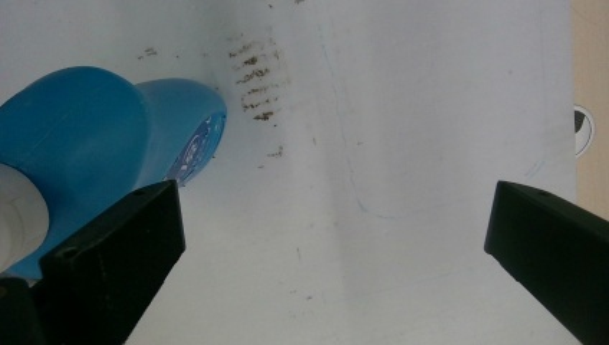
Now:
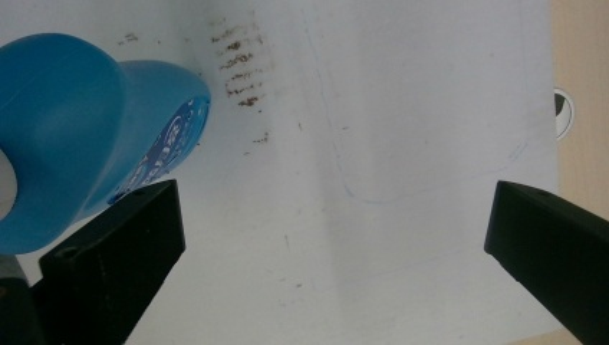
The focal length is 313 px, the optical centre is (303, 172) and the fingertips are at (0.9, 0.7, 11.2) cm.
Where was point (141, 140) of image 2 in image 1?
[162, 163]
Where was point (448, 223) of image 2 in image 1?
[460, 240]
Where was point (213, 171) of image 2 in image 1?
[227, 184]
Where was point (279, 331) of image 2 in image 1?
[288, 342]
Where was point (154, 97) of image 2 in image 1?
[175, 121]
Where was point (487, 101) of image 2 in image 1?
[504, 118]
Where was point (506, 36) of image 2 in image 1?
[525, 53]
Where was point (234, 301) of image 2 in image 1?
[245, 311]
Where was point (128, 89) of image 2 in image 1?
[152, 117]
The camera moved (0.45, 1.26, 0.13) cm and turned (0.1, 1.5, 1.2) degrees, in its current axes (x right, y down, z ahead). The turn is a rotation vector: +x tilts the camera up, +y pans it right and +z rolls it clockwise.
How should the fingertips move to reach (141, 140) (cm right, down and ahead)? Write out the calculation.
In image 1: (162, 163)
Lens distortion: small
With the camera's turn undone = (162, 163) rotated by (-0.1, -1.5, -1.2) degrees = (152, 167)
Shift in y = 167 − 140 = 27 px
Pixels from centre = 167 − 172 = -5 px
Depth = (focal length × move down − pixels from centre × move ahead) ÷ shift = (313 × 1.26 − (-5) × 0.13) ÷ 27 = (394.38 − (-0.65)) ÷ 27 = 395.03 ÷ 27 = 14.6 cm
Right of the camera = (x − centre x) × depth ÷ focal length = (141 − 303) × 14.6 ÷ 313 = -7.6 cm
Down from the camera = (y − centre y) × depth ÷ focal length = (140 − 172) × 14.6 ÷ 313 = -1.5 cm
From the fingertips = (right, down, depth) − fingertips = (-7.6, -1.5, 14.6) − (0.9, 0.7, 11.2) = (-8.5, -2.2, 3.4) cm
Is that point where the fingertips would close? no
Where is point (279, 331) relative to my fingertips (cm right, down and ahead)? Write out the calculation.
In image 1: (288, 342)
Lens distortion: small
With the camera's turn undone = (288, 342) rotated by (-0.1, -1.5, -1.2) degrees = (283, 343)
Shift in y = 343 − 331 = 12 px
Pixels from centre = 343 − 172 = 171 px
Depth = (focal length × move down − pixels from centre × move ahead) ÷ shift = (313 × 1.26 − 171 × 0.13) ÷ 12 = (394.38 − 22.23) ÷ 12 = 372.15 ÷ 12 = 31.0 cm
Right of the camera ≈ -2.4 cm
Down from the camera ≈ 15.9 cm
From the fingertips = (right, down, depth) − fingertips = (-2.4, 15.9, 31.0) − (0.9, 0.7, 11.2) = (-3.3, 15.2, 19.8) cm
Is that point where the fingertips would close? no
